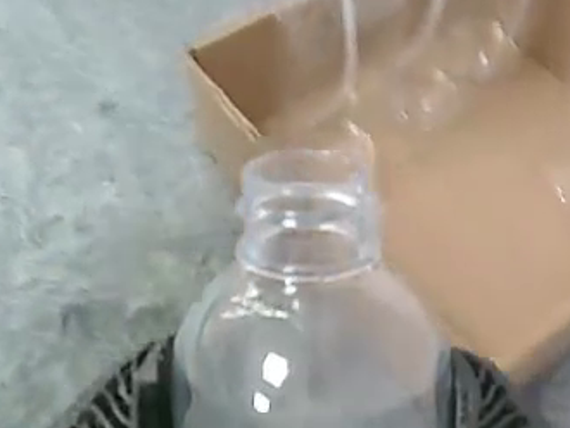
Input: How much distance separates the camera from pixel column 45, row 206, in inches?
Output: 12.3 inches
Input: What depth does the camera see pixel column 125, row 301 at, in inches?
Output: 11.3 inches
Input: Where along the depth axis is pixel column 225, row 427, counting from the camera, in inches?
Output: 4.7 inches
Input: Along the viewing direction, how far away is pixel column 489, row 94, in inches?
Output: 14.5 inches
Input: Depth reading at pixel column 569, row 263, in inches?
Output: 12.2 inches
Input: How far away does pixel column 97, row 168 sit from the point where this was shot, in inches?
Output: 12.8 inches
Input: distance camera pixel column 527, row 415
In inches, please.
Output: 4.2 inches
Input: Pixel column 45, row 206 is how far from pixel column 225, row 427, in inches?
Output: 8.4 inches
